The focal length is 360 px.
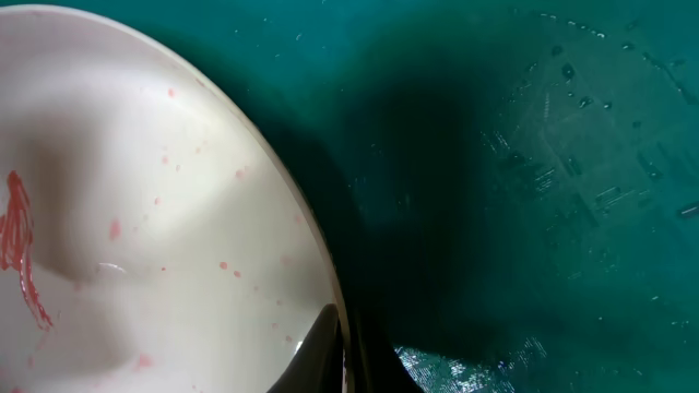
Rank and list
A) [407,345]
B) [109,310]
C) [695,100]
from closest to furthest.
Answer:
[695,100] < [407,345] < [109,310]

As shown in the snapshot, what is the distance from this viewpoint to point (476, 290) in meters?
0.089

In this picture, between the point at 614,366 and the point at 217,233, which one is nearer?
the point at 614,366

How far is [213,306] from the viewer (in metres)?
0.112

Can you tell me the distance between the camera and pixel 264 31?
0.310 feet

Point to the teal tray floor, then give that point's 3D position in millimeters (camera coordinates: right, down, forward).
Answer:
(568, 164), at (50, -7, 80)

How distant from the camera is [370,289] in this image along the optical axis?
0.316 ft

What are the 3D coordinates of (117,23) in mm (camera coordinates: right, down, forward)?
(-68, -51, 105)

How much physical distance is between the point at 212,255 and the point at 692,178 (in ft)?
0.400

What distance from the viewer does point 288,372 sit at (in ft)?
0.200

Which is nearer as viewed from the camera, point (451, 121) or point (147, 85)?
point (451, 121)

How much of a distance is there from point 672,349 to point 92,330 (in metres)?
0.174

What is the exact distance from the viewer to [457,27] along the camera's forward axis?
82mm

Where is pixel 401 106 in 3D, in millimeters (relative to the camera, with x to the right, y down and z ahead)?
(14, -22, 88)

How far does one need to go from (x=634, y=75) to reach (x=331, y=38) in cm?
6.8

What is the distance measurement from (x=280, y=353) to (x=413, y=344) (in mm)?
40

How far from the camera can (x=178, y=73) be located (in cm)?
10.3

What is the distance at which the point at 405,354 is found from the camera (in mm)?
96
